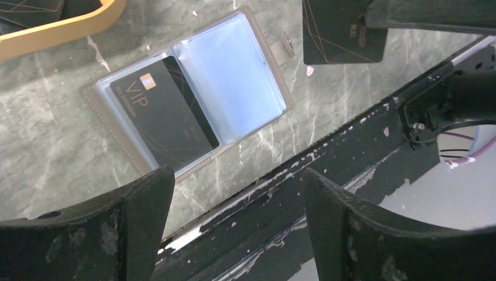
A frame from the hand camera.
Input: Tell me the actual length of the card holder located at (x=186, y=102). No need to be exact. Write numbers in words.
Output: Sixteen centimetres.
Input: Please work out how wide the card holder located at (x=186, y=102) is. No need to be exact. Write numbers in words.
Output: Ten centimetres.
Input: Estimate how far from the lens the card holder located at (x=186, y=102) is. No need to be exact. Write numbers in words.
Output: Twenty-one centimetres.
